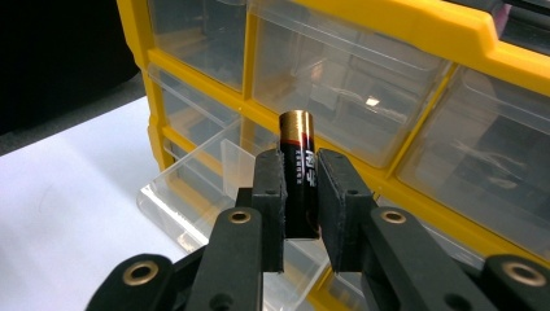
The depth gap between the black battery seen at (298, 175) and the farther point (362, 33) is four centimetres.
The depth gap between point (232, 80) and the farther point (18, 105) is seventy-eight centimetres.
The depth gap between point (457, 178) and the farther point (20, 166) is twenty-six centimetres.
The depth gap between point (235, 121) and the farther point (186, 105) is five centimetres.
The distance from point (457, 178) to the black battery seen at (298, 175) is eleven centimetres.
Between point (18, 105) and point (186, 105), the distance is one hundred eleven centimetres.
